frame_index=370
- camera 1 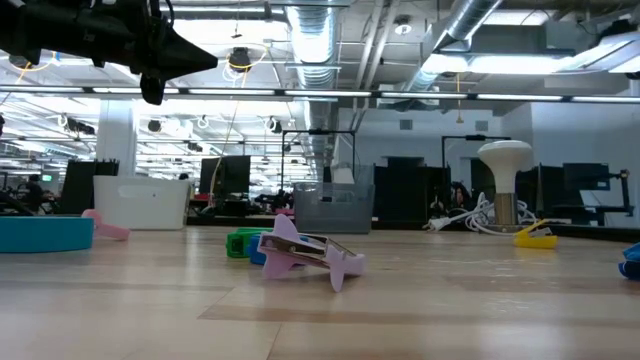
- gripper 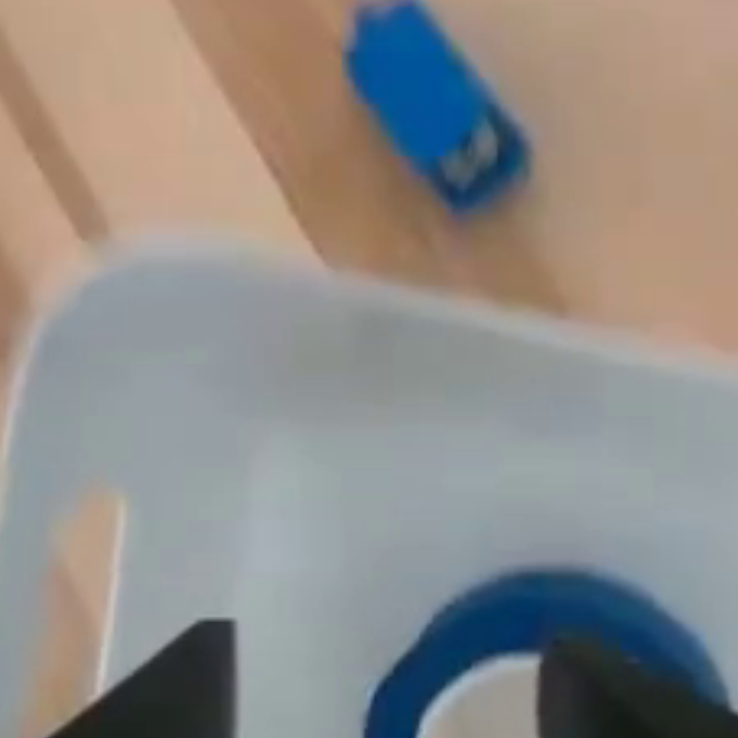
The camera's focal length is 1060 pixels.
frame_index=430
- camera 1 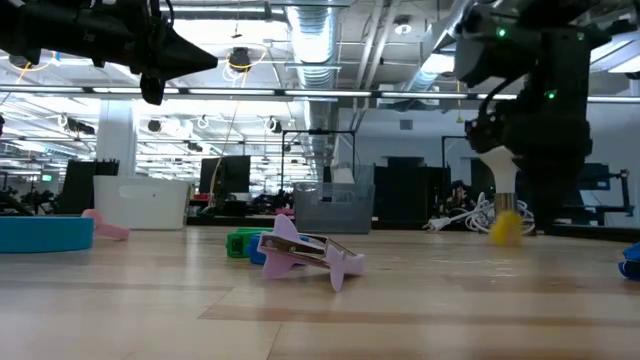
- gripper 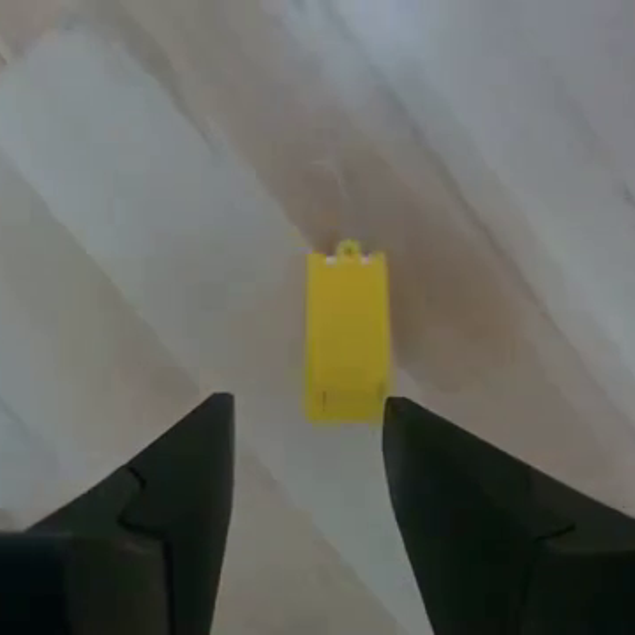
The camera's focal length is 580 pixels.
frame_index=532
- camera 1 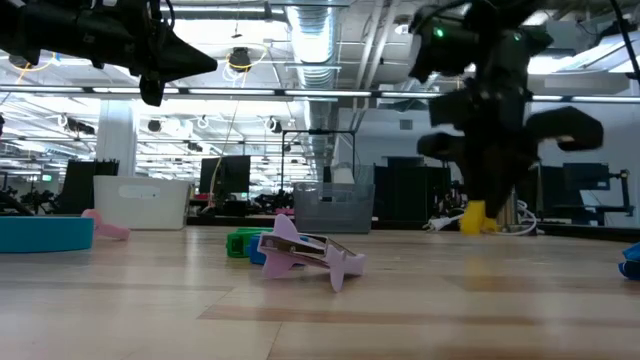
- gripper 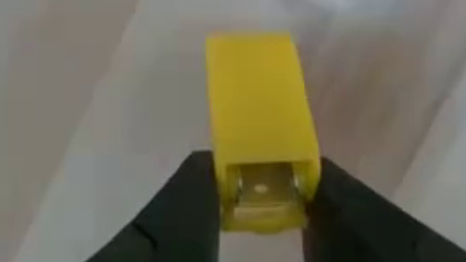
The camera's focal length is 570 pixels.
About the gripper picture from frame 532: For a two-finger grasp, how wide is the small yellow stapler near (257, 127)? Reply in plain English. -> The physical width of the small yellow stapler near (257, 127) comes out to 18 mm.
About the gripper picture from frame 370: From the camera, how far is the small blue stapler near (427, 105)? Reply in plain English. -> From the lens, the small blue stapler near (427, 105) is about 178 mm away.
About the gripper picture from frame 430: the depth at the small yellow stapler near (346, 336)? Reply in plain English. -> The small yellow stapler near (346, 336) has a depth from the camera of 116 mm.
